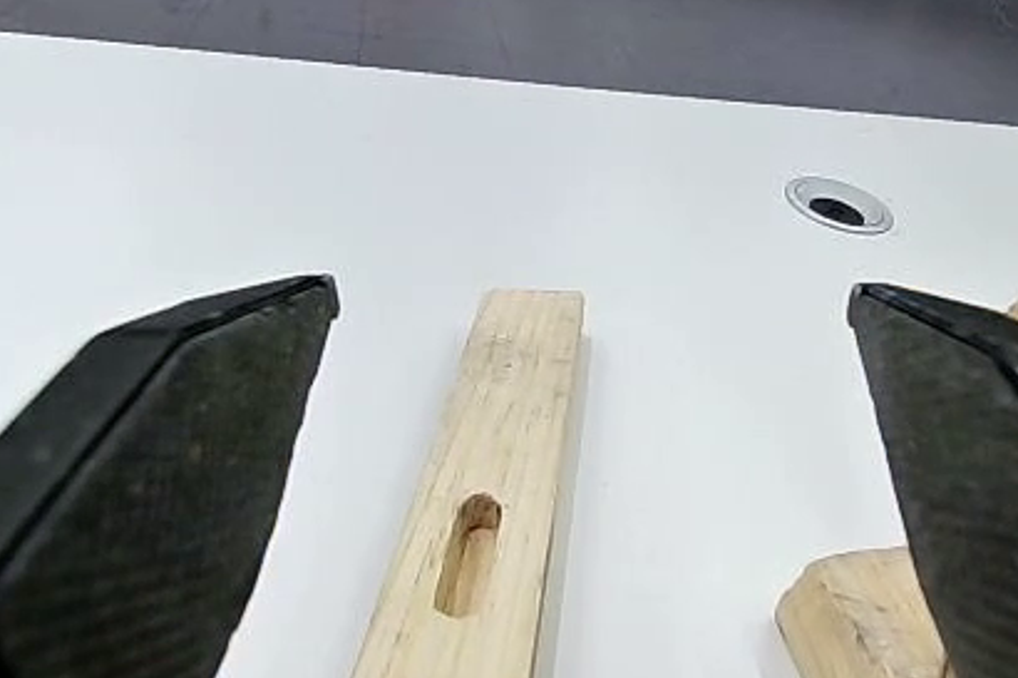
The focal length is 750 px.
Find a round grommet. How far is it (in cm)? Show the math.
Pixel: (840, 207)
Endpoints: (785, 190), (892, 221)
Size in the image = √((892 - 785)² + (221 - 190)²) = 111 px
Physical size ≈ 6.0 cm
Distance = focal length · physical size / size in the image = 750 · 6.0 / 111 = 40.5 cm
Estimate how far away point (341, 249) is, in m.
0.295
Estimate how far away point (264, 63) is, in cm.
41.5
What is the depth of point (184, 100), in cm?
36.6
